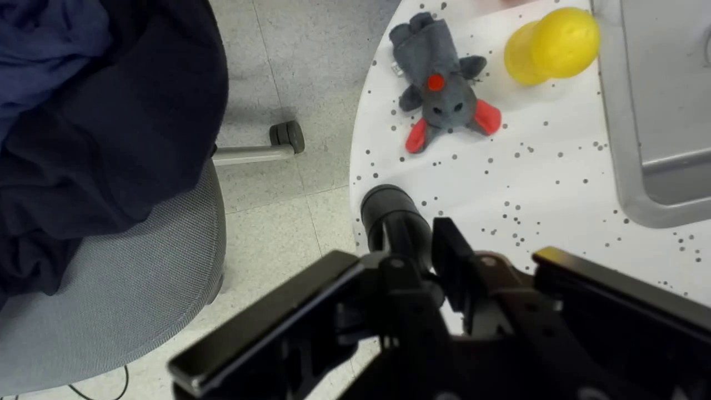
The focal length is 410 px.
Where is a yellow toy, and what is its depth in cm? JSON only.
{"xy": [554, 45], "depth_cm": 18.7}
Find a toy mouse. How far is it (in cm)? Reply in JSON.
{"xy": [437, 73], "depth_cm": 20.9}
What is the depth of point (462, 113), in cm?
21.6
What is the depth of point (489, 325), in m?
0.105
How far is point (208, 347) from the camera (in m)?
0.089
